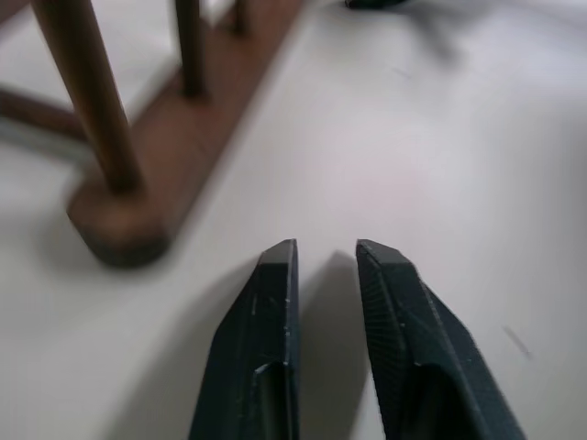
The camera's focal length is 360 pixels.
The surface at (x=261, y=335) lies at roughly 2.5 inches from the camera.
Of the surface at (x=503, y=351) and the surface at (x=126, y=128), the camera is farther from the surface at (x=503, y=351).
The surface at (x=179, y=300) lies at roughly 3.8 inches from the camera.
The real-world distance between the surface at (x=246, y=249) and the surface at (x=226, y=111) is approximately 2.0 inches.
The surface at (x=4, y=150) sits 4.4 inches from the camera.
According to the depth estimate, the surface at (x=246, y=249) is 4.3 inches from the camera.
